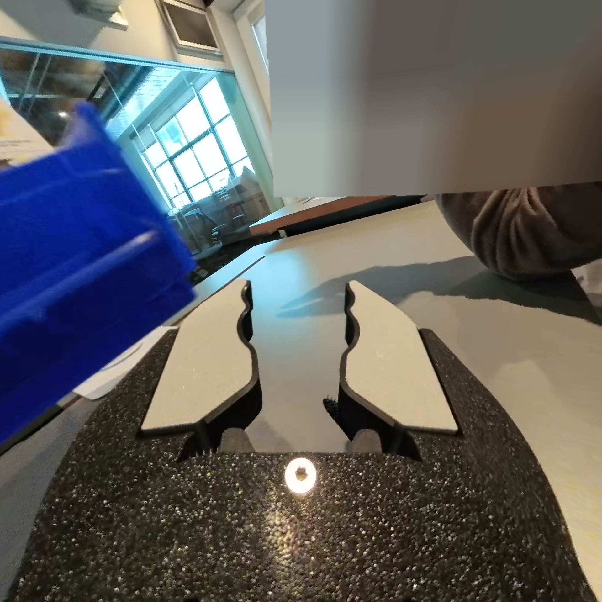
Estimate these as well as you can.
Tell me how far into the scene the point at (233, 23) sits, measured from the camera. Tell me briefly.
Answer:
From the viewpoint of this photo, the point at (233, 23) is 3477 mm away.
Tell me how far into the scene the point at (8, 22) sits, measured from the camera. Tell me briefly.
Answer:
From the viewpoint of this photo, the point at (8, 22) is 1827 mm away.
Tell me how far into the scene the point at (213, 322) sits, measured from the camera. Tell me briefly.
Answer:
From the viewpoint of this photo, the point at (213, 322) is 94 mm away.
